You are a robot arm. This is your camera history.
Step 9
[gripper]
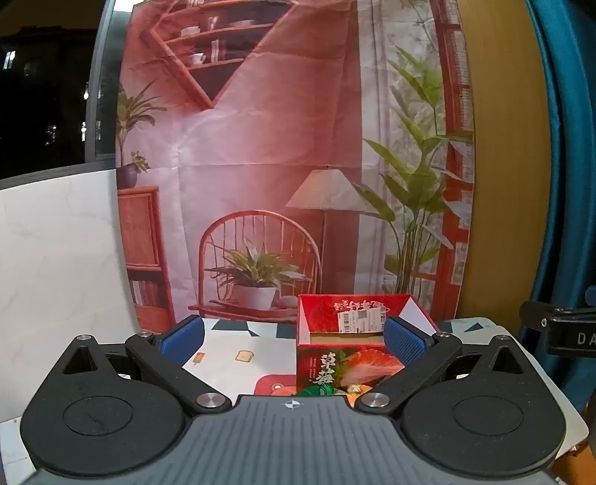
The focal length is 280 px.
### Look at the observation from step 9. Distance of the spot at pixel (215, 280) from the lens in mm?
Around 919 millimeters

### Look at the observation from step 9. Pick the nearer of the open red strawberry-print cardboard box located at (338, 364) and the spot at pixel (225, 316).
The open red strawberry-print cardboard box located at (338, 364)

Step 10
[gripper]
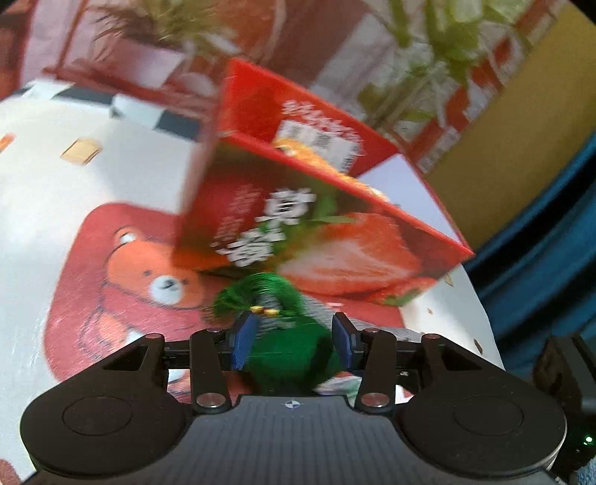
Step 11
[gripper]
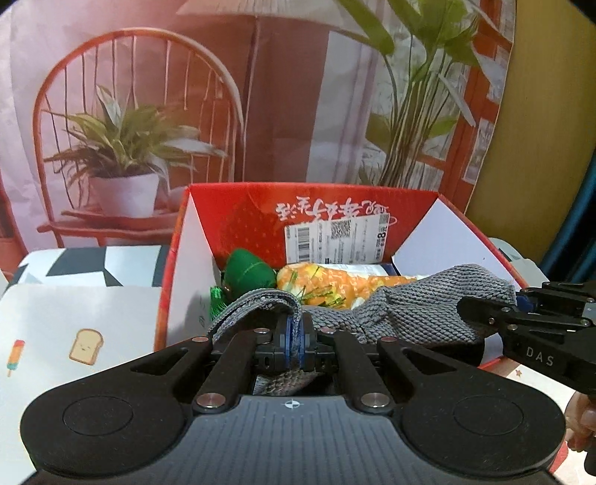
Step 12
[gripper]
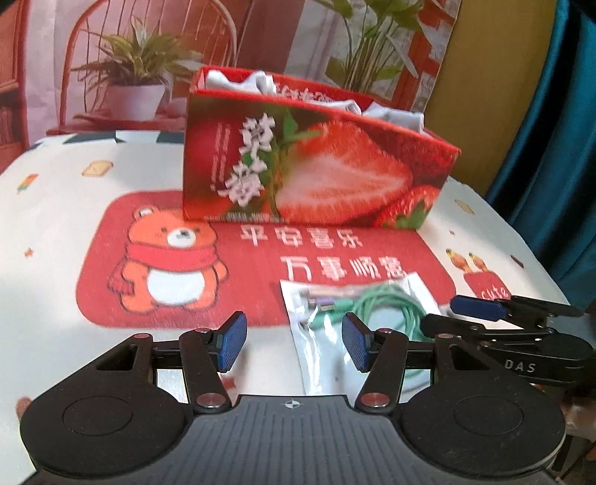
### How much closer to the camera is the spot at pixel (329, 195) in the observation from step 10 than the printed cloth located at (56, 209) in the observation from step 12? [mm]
38 millimeters

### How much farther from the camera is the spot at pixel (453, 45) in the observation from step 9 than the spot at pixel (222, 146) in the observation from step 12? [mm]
399 millimeters

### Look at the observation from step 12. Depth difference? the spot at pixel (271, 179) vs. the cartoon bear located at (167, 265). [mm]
Around 36 millimeters

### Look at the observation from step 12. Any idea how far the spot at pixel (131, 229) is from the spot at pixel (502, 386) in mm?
Around 288 millimeters

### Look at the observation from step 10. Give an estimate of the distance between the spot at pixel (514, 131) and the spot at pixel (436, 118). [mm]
Around 256 millimeters

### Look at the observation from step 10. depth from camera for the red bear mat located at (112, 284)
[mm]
Around 176 millimeters

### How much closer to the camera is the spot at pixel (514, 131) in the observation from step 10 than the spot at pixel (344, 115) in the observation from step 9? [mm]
229 millimeters

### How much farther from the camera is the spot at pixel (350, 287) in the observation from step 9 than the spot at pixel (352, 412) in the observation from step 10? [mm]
839 millimeters

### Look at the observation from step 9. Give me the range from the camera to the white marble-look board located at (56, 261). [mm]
Around 810 millimeters

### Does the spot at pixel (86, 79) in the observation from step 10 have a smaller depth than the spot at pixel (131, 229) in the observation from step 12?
No

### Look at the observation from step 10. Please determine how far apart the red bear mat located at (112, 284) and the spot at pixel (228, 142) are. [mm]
Around 136 millimeters

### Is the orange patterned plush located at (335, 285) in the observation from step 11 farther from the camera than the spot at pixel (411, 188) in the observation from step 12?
No

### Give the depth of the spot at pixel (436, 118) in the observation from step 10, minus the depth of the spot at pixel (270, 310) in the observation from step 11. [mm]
397 millimeters

